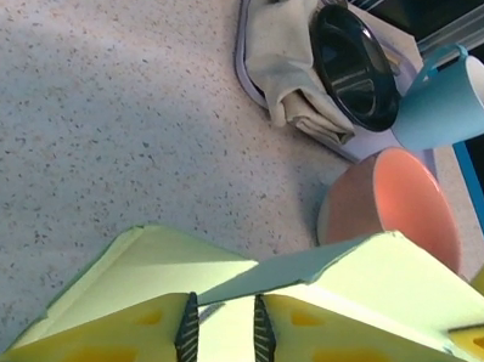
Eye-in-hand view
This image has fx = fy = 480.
Q1. If the gripper's fingertips can travel only 700mm, is the cloth at <287, 11> out of reach? True or false?
A1. False

Q2. Quick check: if the gripper pushes 200mm straight ahead, do the fingertips stop short of the tray at <242, 39>? True or false?
A2. True

Q3. Quick check: is the tray at <242, 39> left or right of the hand in the frame?
A3. Right

